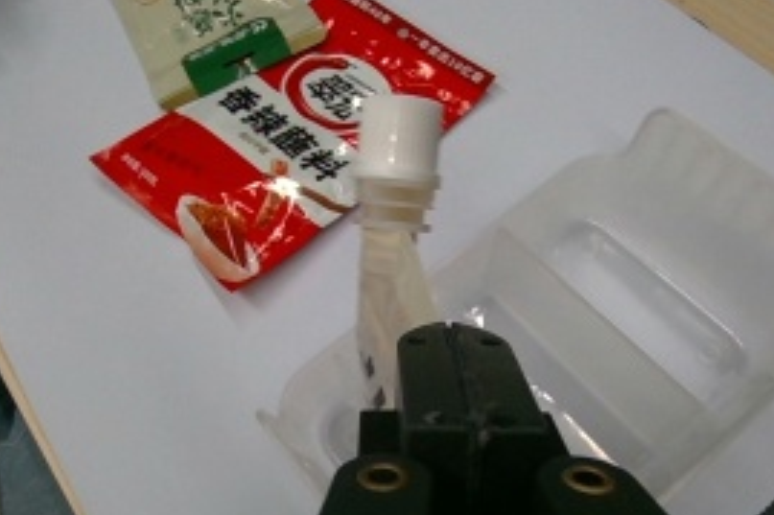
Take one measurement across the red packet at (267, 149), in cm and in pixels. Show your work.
Real size ≈ 22.2 cm
Edge pixels: (167, 223), (425, 34)
Size in the image = √((425 − 167)² + (223 − 34)²) = 320 px
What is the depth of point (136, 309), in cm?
37.6
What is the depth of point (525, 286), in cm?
32.8
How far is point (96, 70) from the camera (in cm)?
46.5
